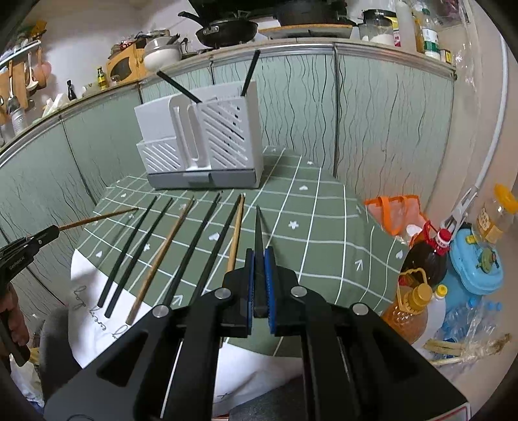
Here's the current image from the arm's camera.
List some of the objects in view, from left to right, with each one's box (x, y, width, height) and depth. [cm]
white bowl: [143, 45, 38, 27], 62.5 cm
orange bag: [365, 195, 62, 41], 53.4 cm

